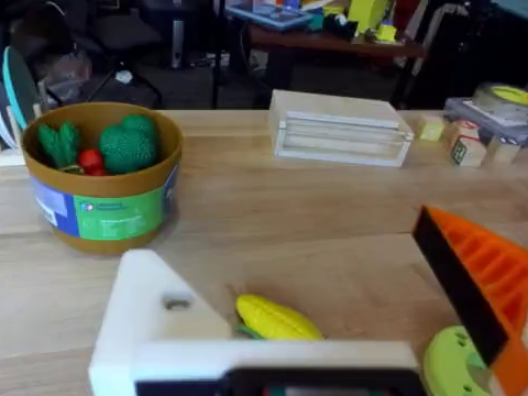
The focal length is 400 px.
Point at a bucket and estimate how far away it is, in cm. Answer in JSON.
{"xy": [106, 210], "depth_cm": 33.3}
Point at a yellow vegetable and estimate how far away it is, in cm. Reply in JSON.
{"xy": [272, 319], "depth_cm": 30.8}
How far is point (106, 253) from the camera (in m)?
0.371
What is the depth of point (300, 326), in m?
0.301
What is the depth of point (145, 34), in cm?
232.4
